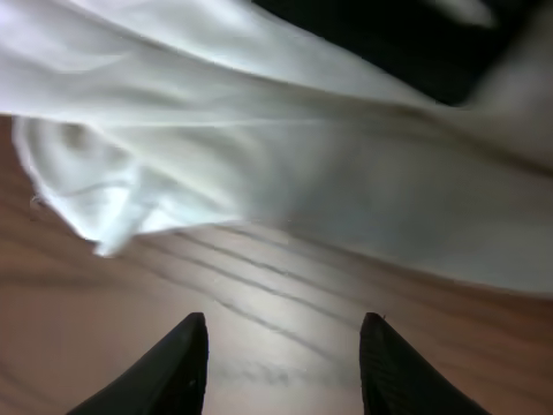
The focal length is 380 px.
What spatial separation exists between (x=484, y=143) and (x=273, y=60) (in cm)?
6.8

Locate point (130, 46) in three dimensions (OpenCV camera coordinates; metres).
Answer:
(-0.049, -0.054, 0.126)

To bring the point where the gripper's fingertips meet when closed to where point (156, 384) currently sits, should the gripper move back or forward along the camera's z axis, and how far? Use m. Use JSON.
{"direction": "back", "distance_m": 0.034}

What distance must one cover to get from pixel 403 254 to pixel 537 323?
0.156 feet

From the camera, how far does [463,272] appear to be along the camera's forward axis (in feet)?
0.39

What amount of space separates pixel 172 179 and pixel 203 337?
0.204 ft

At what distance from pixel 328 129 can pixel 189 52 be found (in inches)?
2.04

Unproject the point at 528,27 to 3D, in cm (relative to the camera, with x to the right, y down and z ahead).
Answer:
(6.8, -4.9, 9.9)

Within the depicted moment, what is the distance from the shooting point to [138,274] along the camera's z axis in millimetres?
146

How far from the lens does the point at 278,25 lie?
11.3cm

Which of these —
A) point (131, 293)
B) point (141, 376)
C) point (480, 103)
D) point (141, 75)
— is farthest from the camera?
point (131, 293)

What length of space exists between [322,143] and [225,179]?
0.04m

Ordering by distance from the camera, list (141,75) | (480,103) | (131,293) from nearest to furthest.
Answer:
(480,103), (141,75), (131,293)

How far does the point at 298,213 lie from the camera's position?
0.13 meters

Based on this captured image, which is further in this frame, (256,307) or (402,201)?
(256,307)

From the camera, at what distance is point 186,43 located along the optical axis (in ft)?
0.40

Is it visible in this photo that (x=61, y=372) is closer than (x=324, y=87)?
No

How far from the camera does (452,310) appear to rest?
0.12 m

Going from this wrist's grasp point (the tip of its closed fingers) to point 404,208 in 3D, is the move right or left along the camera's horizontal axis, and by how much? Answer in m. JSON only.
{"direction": "right", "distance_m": 0.039}

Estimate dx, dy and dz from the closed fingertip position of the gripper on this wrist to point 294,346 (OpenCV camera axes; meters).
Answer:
(0.005, 0.017, 0.044)

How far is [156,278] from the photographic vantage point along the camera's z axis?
0.476 ft

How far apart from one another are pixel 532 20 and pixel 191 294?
0.14 metres

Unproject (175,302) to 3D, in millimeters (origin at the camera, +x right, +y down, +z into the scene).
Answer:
(-39, 37, 146)

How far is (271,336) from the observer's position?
0.14 metres

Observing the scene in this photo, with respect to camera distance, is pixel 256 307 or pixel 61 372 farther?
pixel 61 372

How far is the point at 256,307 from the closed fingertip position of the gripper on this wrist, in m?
0.04

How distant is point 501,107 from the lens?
10.5 cm
